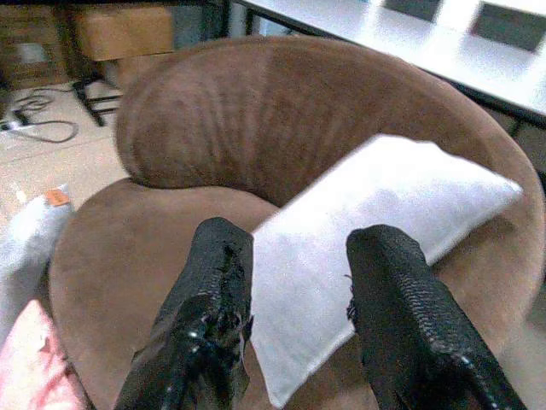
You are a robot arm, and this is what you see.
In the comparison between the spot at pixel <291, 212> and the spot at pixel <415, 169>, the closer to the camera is the spot at pixel <415, 169>.
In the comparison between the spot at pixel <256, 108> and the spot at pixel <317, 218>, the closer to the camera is the spot at pixel <317, 218>.
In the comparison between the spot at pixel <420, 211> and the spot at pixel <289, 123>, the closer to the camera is the spot at pixel <420, 211>.
